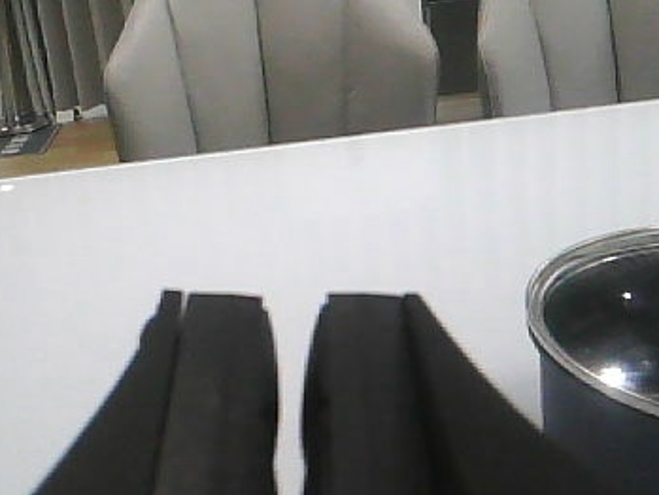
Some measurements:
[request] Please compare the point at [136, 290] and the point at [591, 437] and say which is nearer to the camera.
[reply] point at [591, 437]
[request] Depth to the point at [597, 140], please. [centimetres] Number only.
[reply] 85.0
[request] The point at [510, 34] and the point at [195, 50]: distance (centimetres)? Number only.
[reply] 44.4
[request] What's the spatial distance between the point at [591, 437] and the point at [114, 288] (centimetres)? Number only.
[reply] 38.3
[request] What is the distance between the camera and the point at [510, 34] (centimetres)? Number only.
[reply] 126.8
